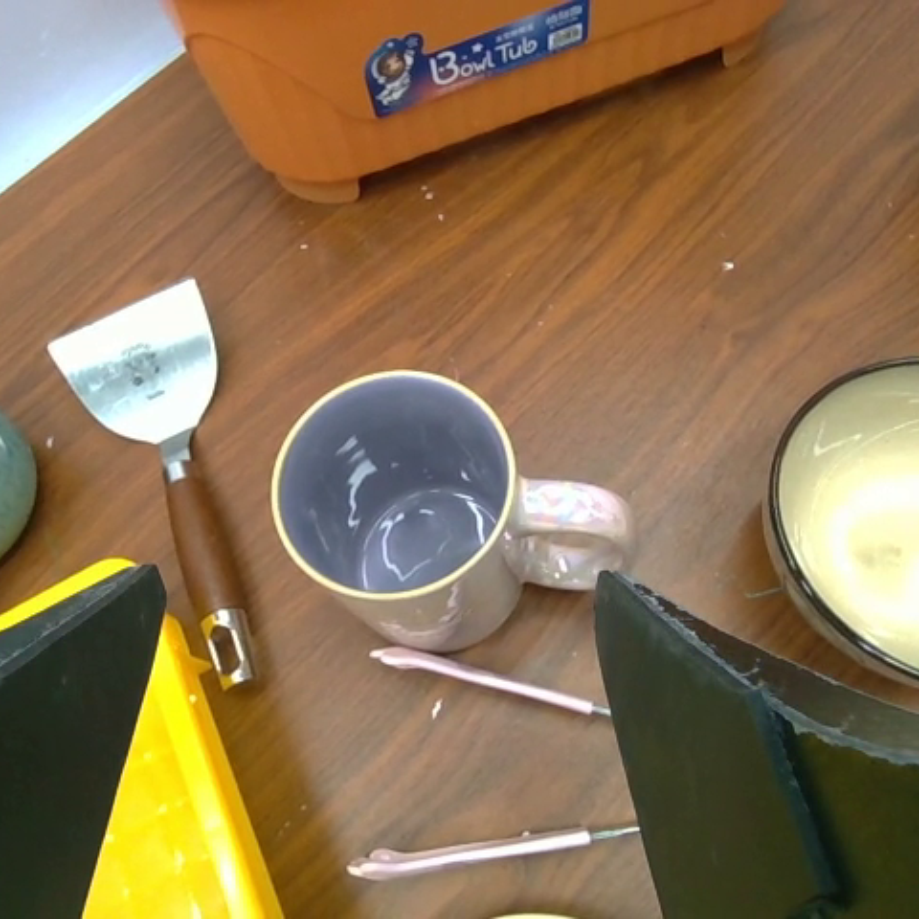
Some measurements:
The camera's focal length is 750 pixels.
Query: Suppose a robot must pull the metal spatula near (142, 364), not push it, so it ends up further off-centre in the image. Which side of the metal spatula near (142, 364) should the gripper hold, left or right?
Result: left
Query: Suppose the frame were flipped horizontally; would the metal spatula near (142, 364) then be rightward of the lavender mug near (406, 508)?
Result: yes
Query: If a scanner read this picture from top to bottom, which of the metal spatula near (142, 364) or the lavender mug near (406, 508) would get scanned first?
Result: the metal spatula
Query: In top-left-origin pixel coordinates, is the y of the metal spatula near (142, 364) minus the y of the lavender mug near (406, 508) negative or positive?
Result: negative
